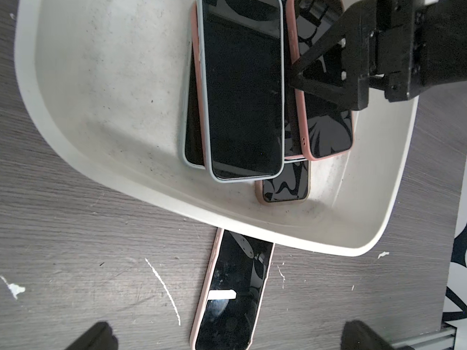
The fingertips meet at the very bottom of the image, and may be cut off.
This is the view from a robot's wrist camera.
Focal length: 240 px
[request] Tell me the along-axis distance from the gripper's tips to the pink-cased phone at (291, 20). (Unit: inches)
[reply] 8.1 inches along the approach axis.
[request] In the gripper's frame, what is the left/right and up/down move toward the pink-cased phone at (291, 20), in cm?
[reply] Go 6.4 centimeters right and 12.5 centimeters up.
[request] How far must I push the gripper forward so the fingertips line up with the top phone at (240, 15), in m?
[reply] Around 0.191 meters to go.
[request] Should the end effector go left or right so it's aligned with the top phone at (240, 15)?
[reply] For the top phone at (240, 15), it's right.
